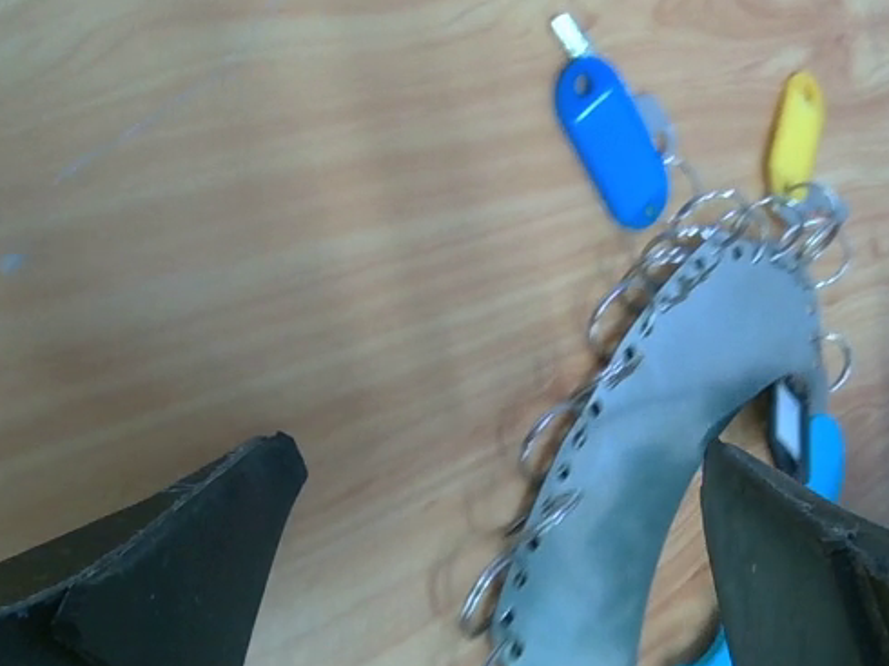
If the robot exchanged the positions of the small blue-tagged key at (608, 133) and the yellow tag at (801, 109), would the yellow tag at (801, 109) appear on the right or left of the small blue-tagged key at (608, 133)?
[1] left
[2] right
1
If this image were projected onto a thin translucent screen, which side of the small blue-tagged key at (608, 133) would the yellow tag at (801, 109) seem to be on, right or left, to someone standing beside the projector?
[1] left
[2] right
2
